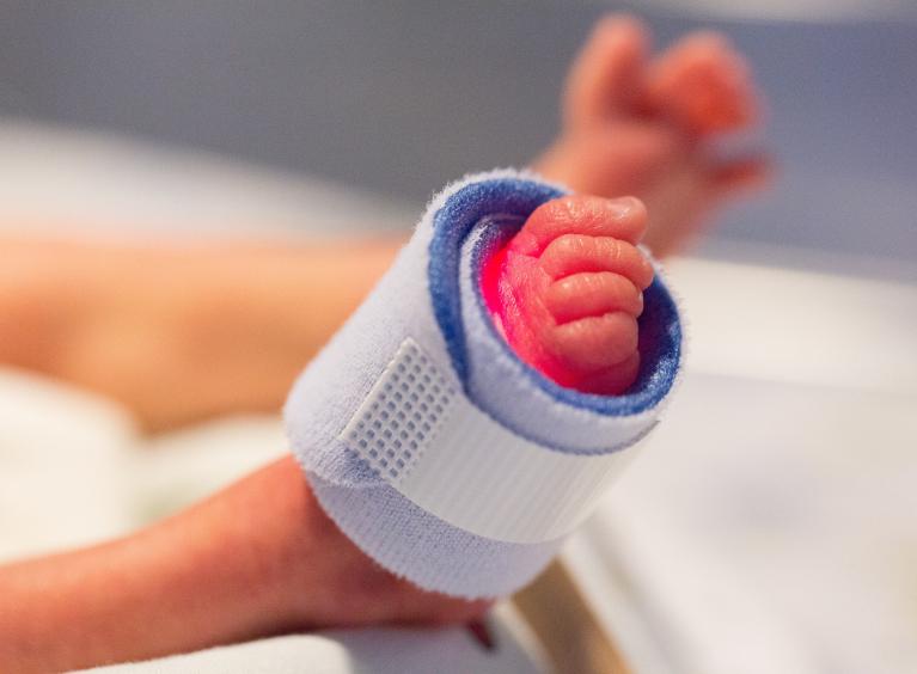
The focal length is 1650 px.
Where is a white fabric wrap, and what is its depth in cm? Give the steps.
Location: (454, 411)
Opposite edges: (408, 243), (505, 590)
Size in pixels = sqrt((505 - 408)^2 + (590 - 243)^2) = 360 px
Physical size: about 4.5 cm
Distance from the camera = focal length * physical size / size in pixels = 1650 * 4.5 / 360 = 20.6 cm
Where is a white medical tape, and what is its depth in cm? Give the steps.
Location: (471, 458)
Opposite edges: (361, 405), (588, 513)
Size in pixels = sqrt((588 - 361)^2 + (513 - 405)^2) = 251 px
Physical size: about 3.1 cm
Distance from the camera = focal length * physical size / size in pixels = 1650 * 3.1 / 251 = 20.4 cm
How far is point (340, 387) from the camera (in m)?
0.213
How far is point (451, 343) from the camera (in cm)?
19.9
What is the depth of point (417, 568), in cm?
21.9
